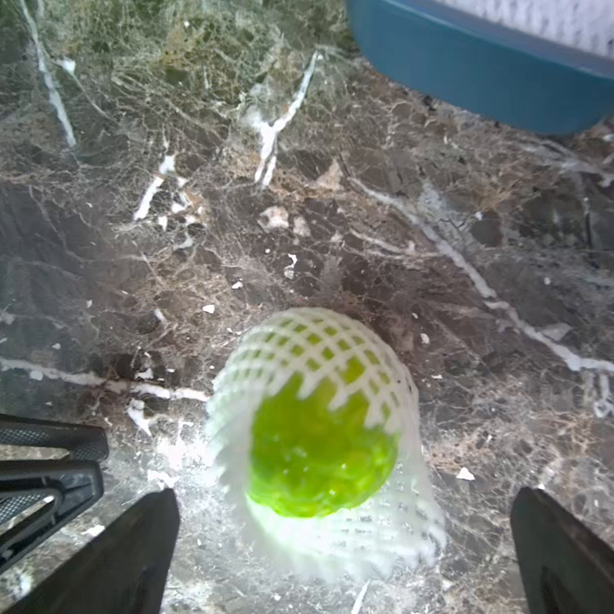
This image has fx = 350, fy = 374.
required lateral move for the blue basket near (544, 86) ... right
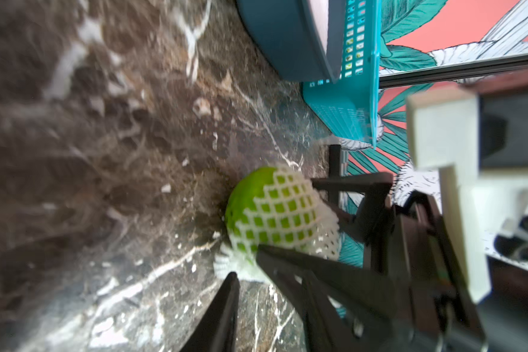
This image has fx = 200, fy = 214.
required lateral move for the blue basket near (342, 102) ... right
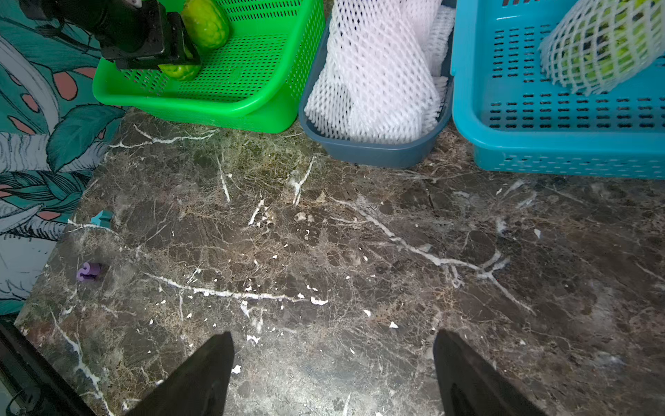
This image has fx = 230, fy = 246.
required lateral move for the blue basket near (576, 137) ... right
